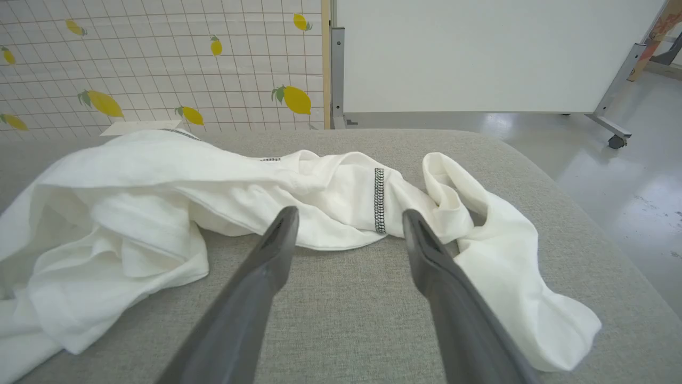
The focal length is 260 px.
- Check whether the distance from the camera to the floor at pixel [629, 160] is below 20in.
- Nope
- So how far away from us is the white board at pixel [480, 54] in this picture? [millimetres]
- 902mm
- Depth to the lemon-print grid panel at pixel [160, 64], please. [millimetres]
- 708mm
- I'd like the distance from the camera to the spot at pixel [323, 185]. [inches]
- 8.0in
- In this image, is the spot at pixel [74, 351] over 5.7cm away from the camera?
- Yep
